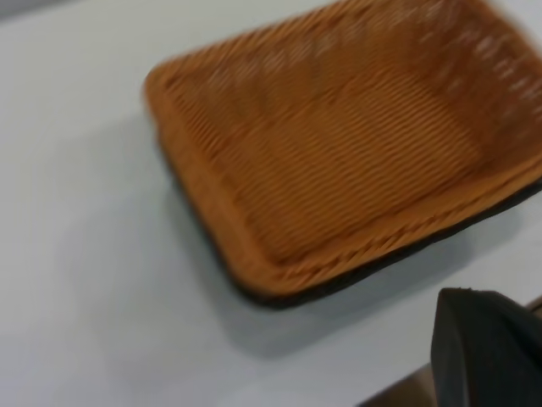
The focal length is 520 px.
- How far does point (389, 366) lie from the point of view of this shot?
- 17.2 inches
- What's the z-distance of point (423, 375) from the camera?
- 17.1 inches
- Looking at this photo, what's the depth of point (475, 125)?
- 19.0 inches
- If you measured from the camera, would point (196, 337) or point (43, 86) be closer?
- Point (196, 337)
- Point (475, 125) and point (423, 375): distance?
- 9.0 inches
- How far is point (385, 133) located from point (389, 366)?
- 8.1 inches
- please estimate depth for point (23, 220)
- 19.3 inches
